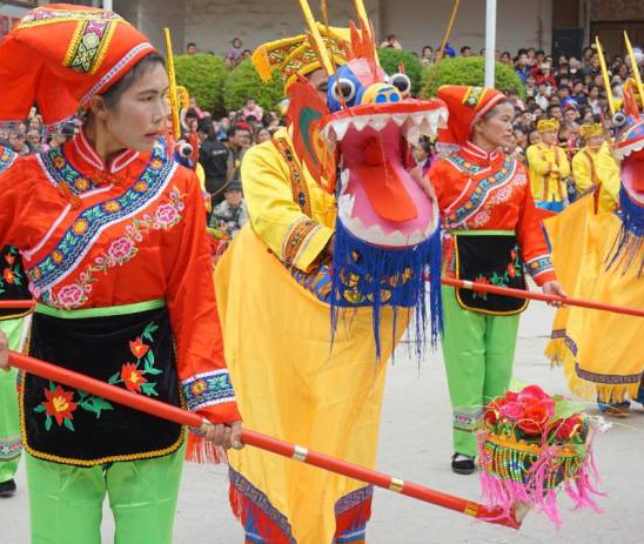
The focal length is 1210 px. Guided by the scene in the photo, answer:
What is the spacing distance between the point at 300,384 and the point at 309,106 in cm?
91

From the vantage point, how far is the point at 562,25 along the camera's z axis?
25963 mm

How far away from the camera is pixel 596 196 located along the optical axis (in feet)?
25.4

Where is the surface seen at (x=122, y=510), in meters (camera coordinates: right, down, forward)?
(-0.50, 0.60, 3.02)

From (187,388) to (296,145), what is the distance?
1.22 m

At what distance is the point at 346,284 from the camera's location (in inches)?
145

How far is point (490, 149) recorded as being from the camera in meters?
5.76

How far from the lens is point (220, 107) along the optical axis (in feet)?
64.1

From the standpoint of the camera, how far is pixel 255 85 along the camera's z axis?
18.2 meters

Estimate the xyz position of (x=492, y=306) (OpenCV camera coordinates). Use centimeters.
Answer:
(81, 16, 574)

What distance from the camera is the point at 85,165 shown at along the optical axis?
2977mm

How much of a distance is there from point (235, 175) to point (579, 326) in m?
6.27

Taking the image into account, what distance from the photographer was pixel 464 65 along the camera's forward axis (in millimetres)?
17280

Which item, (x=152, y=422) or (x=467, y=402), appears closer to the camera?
(x=152, y=422)

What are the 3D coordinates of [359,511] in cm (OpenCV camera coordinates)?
(13, 81, 409)

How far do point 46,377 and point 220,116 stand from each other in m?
16.9

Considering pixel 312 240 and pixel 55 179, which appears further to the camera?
pixel 312 240

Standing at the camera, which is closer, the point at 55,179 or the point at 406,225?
the point at 55,179

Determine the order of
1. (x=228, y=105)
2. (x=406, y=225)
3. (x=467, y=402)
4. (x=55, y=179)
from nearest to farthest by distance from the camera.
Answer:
(x=55, y=179)
(x=406, y=225)
(x=467, y=402)
(x=228, y=105)

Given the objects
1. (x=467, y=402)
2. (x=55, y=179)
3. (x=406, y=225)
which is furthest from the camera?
(x=467, y=402)

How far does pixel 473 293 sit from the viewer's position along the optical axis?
5713 millimetres

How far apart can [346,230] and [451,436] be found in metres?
3.24

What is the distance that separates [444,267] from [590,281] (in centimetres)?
185
